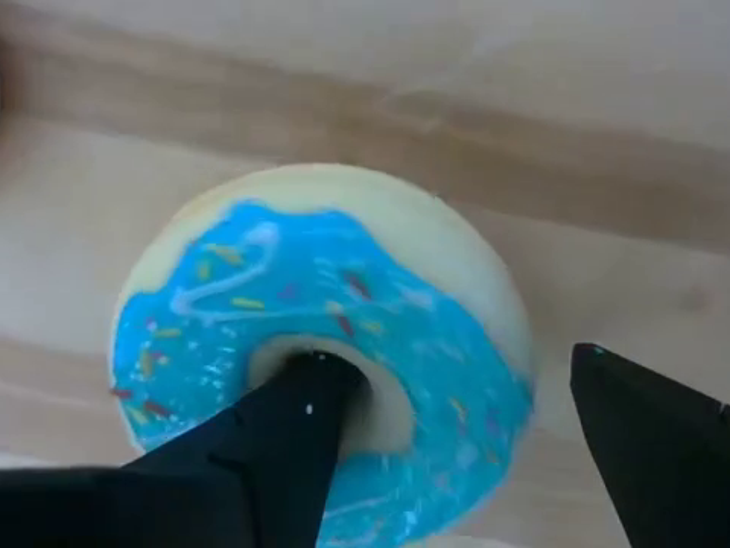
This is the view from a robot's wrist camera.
Lateral shift needed to align the end effector with the sprinkled blue donut?
(a) left by 3 cm (b) right by 3 cm
Answer:
(a) left by 3 cm
Quick one: depth of the sprinkled blue donut?
(a) 21 cm (b) 34 cm (c) 8 cm (d) 13 cm
Answer:
(c) 8 cm
